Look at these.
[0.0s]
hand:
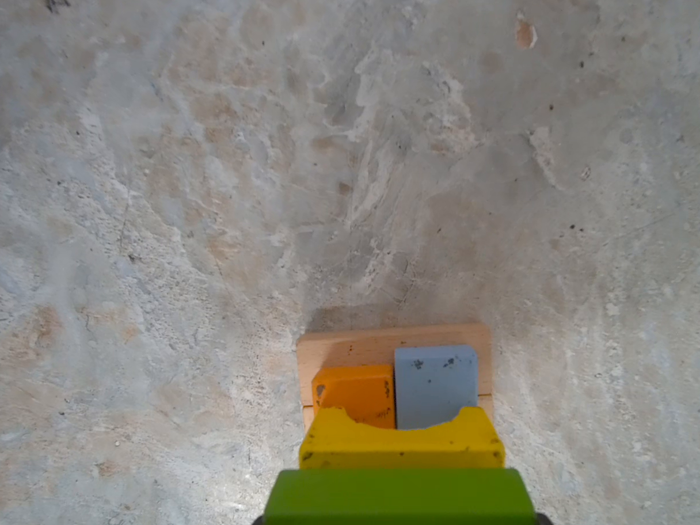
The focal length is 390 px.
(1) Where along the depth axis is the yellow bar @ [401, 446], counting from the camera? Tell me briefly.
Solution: 10.1 centimeters or so.
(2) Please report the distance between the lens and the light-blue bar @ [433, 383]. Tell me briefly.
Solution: About 12.9 centimeters from the camera.
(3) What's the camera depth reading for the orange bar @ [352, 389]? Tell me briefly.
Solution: The camera is 13.3 centimeters from the orange bar @ [352, 389].
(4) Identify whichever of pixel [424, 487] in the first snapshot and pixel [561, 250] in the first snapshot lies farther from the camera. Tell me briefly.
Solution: Pixel [561, 250] in the first snapshot is the more distant one.
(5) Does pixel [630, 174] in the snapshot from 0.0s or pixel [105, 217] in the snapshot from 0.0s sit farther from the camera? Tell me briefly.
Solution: It's pixel [105, 217] in the snapshot from 0.0s.
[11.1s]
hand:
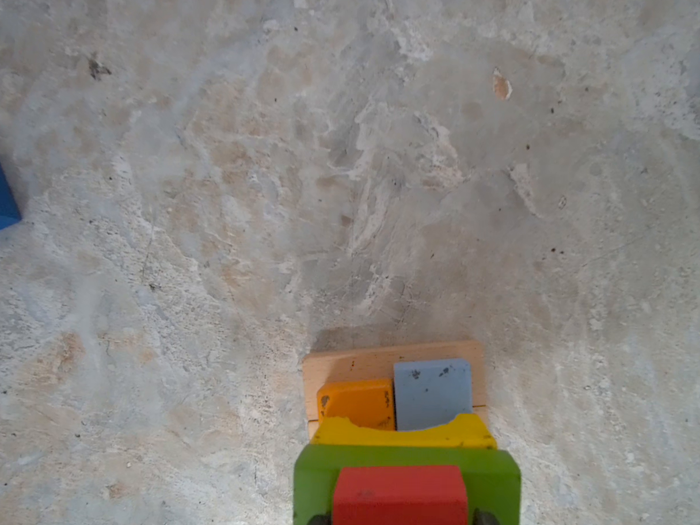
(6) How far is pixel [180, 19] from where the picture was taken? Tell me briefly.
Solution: About 19.3 centimeters from the camera.
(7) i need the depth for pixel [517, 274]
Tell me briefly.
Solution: 16.5 centimeters or so.
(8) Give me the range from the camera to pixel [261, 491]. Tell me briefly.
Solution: 17.2 centimeters, roughly.
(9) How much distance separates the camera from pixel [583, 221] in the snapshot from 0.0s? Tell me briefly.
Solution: It's roughly 14.9 centimeters from the lens.
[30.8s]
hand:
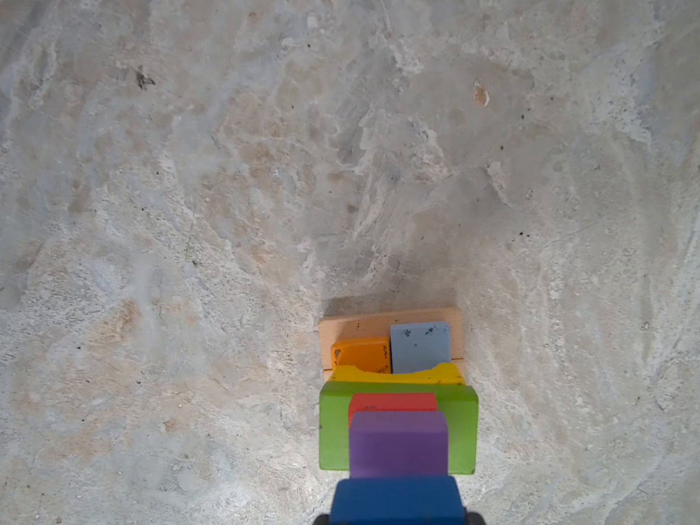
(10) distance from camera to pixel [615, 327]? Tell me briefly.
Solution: 19.7 centimeters or so.
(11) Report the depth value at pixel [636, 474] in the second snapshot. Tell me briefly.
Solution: About 15.1 centimeters.
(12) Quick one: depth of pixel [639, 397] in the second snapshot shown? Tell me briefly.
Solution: 15.3 centimeters from the camera.
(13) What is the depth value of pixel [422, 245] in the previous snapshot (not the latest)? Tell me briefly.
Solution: About 17.2 centimeters.
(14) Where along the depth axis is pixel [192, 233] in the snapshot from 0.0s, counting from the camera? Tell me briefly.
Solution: I'd estimate 16.9 centimeters.
